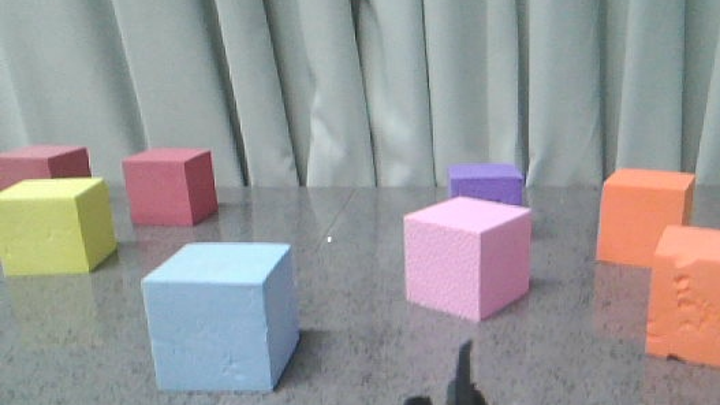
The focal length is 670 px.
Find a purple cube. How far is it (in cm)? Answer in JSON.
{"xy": [496, 182], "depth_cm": 54.5}
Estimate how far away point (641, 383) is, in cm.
34.8
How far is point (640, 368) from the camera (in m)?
0.362
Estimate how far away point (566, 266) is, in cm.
51.6
